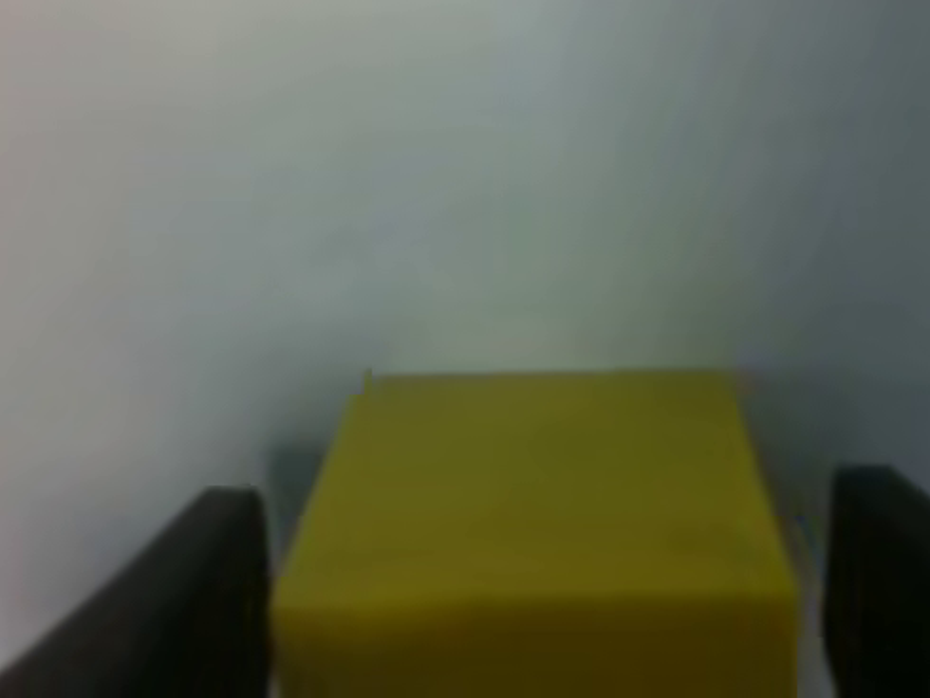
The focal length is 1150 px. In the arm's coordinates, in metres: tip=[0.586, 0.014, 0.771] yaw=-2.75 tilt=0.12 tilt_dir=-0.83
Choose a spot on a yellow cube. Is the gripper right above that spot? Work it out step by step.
Yellow cube: at (534, 520)
Where the gripper would land: (521, 531)
Error right in the image ≈ 0.001 m
Error up in the image ≈ 0.012 m
Image right, in the arm's axes = (cos(yaw), sin(yaw)) = (cos(-2.75), sin(-2.75)) = (-0.924, -0.382)
Image up, in the arm's axes = (-sin(yaw), cos(yaw)) = (0.382, -0.924)
Move = error right * image right + error up * image up = 0.001 * (-0.924, -0.382) + 0.012 * (0.382, -0.924) = (0.004, -0.011) m
Target = tip + move = (0.586, 0.014) + (0.004, -0.011) = (0.590, 0.003) m
Distance to move = sqrt(0.004^2 + (-0.011)^2) = 0.012 m
Lined up (within 0.02 m)? 0.012 < 0.02, so yes
